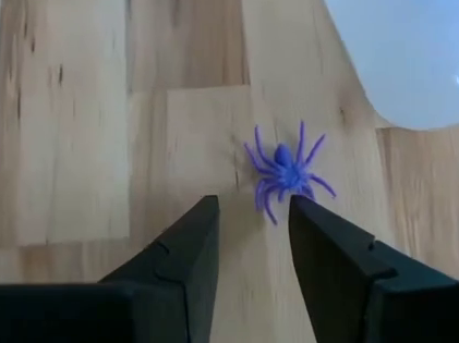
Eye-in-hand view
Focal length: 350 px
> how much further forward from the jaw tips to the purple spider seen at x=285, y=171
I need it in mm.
14 millimetres.
